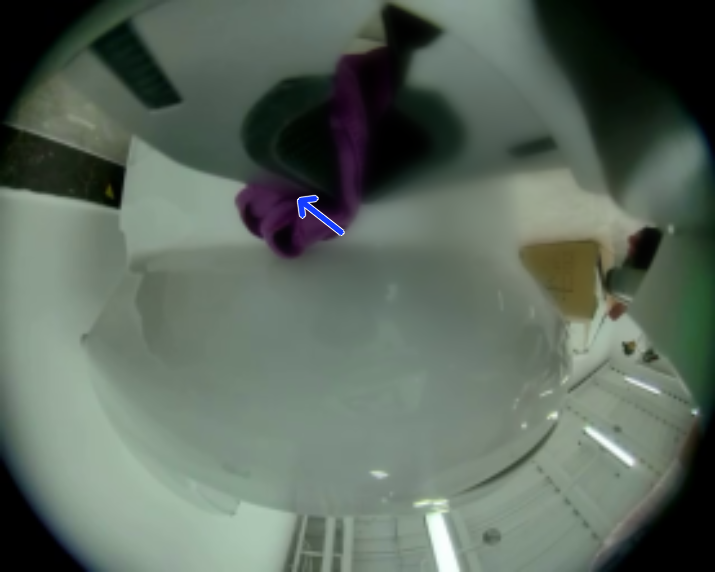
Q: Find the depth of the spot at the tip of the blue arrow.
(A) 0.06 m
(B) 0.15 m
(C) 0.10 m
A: (C)
